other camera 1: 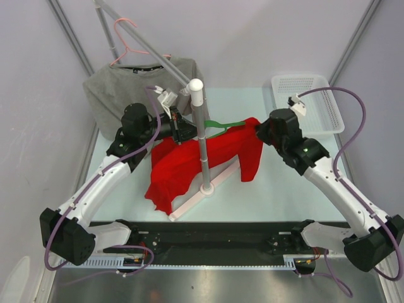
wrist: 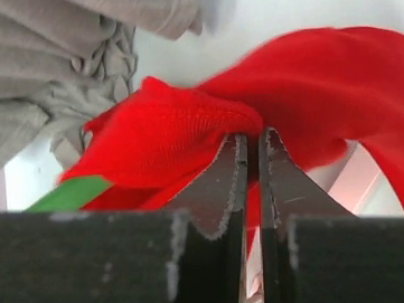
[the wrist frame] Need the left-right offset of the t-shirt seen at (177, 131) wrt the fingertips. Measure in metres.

0.025 metres left.

